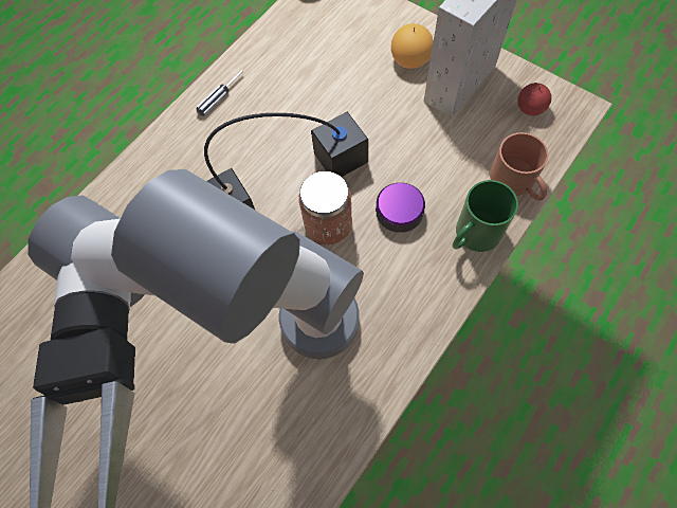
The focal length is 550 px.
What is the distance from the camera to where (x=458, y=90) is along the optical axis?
3.234ft

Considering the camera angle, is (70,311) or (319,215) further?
(319,215)

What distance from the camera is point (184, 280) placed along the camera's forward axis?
1.277ft

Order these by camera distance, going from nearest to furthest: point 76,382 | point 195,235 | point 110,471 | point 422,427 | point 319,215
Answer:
point 195,235, point 110,471, point 76,382, point 319,215, point 422,427

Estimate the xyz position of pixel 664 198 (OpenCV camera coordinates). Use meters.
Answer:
(1.075, -0.183, 1.813)

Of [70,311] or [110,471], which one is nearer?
[110,471]

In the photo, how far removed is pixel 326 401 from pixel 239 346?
6.60 inches

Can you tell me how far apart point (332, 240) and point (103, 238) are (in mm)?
470

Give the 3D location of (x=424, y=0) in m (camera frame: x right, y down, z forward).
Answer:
(0.343, -1.008, 2.189)

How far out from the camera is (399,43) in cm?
104.8

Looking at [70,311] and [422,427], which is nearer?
[70,311]

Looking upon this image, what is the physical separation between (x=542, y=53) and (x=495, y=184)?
1.44 metres

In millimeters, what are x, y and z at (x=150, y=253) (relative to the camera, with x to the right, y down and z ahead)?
(-135, 0, 395)

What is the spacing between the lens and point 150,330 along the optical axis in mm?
914

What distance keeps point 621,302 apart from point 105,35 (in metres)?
2.12

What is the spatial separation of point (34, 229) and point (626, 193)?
1786 millimetres

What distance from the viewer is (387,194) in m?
0.96

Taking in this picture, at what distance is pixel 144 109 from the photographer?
2035 millimetres

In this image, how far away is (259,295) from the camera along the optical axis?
423 millimetres

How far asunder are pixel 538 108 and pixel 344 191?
421 mm

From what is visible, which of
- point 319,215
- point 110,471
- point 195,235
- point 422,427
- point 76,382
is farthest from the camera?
point 422,427

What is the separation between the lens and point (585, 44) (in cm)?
207.2

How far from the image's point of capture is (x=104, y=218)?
61.4 cm
